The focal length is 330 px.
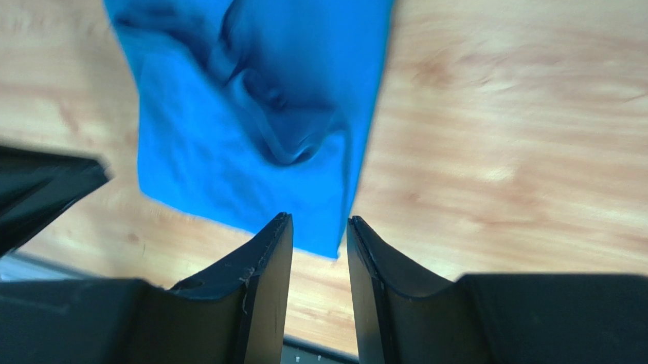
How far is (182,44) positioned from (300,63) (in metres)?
0.095

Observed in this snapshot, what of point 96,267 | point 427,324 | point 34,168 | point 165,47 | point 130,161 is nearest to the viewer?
point 427,324

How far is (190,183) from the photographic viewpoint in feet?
1.052

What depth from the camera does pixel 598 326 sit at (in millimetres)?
31

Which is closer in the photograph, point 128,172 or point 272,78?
point 272,78

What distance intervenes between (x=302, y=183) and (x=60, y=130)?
11.65 inches

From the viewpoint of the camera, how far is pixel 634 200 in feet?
0.747

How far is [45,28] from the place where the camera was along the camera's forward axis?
11.72 inches

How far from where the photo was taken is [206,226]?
38.0cm

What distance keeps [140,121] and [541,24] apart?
0.322 meters

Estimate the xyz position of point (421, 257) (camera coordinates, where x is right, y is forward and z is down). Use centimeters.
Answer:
(9.1, 31.0, 7.0)

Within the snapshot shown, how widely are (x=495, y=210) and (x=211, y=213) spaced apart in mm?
257

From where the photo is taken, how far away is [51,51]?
310mm

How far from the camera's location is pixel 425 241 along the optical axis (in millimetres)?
298

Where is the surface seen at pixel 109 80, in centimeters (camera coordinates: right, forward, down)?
(-20.3, 30.8, -9.6)

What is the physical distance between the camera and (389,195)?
28.4 cm

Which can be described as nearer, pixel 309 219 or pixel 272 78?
pixel 272 78

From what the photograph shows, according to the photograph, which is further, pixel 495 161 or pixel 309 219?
pixel 309 219

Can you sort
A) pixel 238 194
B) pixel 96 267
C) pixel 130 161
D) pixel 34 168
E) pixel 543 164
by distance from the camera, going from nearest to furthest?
1. pixel 34 168
2. pixel 543 164
3. pixel 238 194
4. pixel 130 161
5. pixel 96 267

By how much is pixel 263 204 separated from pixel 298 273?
0.357 feet

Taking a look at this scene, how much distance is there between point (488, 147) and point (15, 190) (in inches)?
12.29

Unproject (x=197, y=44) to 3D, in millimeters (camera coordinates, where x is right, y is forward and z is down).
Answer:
(-99, 254, -107)

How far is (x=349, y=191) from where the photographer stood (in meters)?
0.288
